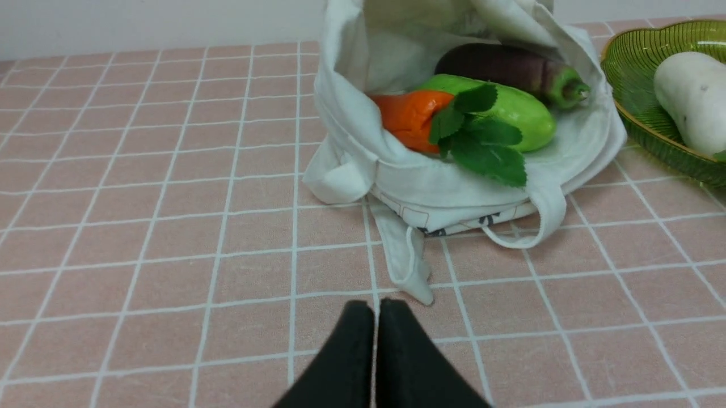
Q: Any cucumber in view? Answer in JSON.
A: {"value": true}
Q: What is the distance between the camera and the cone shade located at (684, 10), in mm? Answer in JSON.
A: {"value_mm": null}
